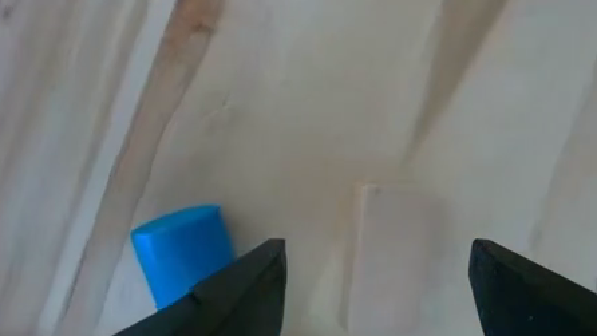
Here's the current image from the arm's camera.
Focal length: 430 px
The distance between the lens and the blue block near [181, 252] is 15.1 centimetres.
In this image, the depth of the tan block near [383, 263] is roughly 18.9 centimetres.
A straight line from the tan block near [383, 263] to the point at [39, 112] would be 14.6 centimetres long.
